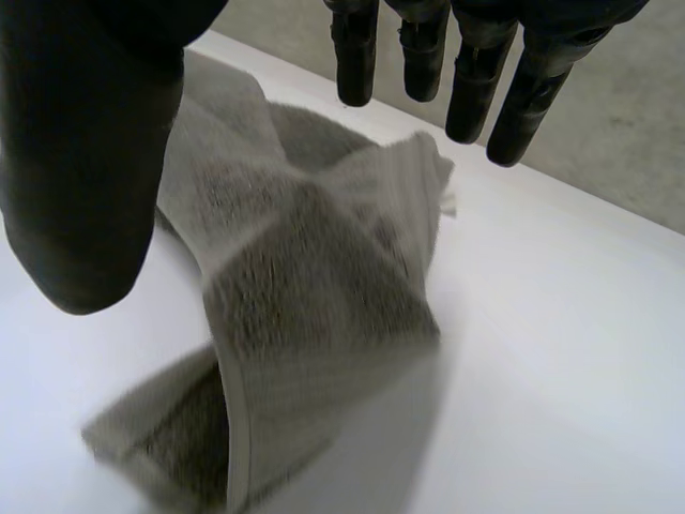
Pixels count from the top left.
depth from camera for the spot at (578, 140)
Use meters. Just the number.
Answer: 0.63
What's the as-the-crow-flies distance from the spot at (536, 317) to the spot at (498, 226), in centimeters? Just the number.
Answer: 14
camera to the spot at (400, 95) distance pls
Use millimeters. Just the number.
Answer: 713
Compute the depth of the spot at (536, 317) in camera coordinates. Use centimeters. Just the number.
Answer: 29
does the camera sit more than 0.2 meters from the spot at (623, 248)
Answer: Yep
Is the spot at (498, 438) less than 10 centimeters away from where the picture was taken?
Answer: Nope
